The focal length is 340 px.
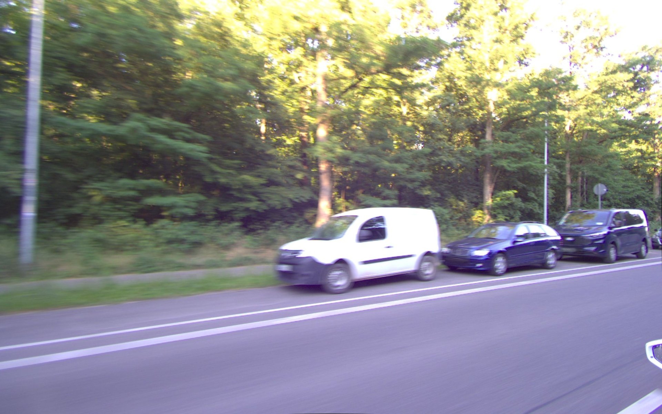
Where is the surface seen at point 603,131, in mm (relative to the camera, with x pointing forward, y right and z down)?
(25643, 20378, -5675)

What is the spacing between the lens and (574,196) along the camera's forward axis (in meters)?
29.8

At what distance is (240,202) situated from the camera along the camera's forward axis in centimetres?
1332

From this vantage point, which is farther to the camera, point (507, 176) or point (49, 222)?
point (507, 176)

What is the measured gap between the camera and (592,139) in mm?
28667

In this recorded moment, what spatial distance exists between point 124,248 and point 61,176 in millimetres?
3791

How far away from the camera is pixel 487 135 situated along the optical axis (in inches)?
865

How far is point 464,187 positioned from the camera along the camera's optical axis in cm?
2250

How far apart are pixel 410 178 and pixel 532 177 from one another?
9841mm

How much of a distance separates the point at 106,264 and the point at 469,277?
9.92 m

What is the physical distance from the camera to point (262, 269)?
903 cm

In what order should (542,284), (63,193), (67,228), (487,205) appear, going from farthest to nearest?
(487,205) → (63,193) → (67,228) → (542,284)

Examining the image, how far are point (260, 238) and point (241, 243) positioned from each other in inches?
67.3

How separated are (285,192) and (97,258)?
7.06 m

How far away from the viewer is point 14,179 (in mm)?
8623

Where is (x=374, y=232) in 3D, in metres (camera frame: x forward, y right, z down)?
(8.38, 1.00, 0.55)

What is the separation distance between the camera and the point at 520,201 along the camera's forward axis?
23.0 metres

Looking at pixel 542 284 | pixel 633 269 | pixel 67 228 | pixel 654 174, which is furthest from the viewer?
pixel 654 174

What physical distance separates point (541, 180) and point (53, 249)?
26.6m

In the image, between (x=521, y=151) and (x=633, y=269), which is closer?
(x=633, y=269)

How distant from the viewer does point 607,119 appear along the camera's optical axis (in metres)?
24.1

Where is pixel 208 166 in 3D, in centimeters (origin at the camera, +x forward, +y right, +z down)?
(1309, -484, -160)

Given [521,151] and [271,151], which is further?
[521,151]
